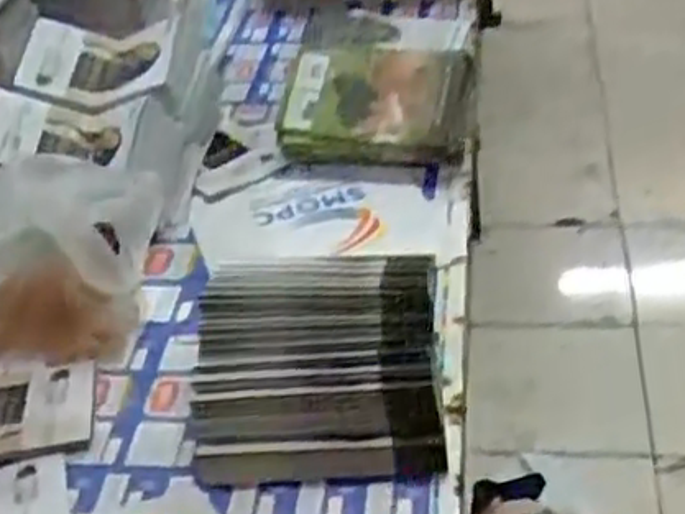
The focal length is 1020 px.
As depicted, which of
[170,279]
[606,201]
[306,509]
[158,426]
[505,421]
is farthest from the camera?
[606,201]

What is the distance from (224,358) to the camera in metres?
0.762

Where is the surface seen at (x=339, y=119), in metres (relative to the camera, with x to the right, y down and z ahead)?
(-0.003, -0.142, 1.051)

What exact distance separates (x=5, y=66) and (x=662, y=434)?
1.132 metres

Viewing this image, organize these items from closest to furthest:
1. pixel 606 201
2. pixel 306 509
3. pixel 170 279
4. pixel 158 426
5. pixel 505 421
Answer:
pixel 306 509
pixel 158 426
pixel 170 279
pixel 505 421
pixel 606 201

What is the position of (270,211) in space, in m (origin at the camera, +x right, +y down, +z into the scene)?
(-0.072, -0.046, 1.017)

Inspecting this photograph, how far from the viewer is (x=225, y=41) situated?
1.311 m

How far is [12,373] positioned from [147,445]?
157 mm

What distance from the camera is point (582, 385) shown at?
173.6 cm

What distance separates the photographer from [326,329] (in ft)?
2.537

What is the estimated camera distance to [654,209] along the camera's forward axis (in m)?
2.137

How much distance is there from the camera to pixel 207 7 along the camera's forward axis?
1.474 m

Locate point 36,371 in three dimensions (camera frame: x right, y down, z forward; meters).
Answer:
(-0.252, 0.095, 0.843)

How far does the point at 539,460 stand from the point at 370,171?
773 millimetres

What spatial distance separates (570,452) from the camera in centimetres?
163.5

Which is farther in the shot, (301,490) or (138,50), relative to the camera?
(138,50)

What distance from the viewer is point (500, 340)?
178.4 cm

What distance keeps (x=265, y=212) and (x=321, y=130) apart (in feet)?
0.345

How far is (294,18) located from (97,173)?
634 mm

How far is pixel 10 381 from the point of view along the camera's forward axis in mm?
856

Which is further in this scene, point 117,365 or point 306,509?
point 117,365

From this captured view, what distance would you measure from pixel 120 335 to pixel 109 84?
32.7 centimetres

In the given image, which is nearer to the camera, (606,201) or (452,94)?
(452,94)
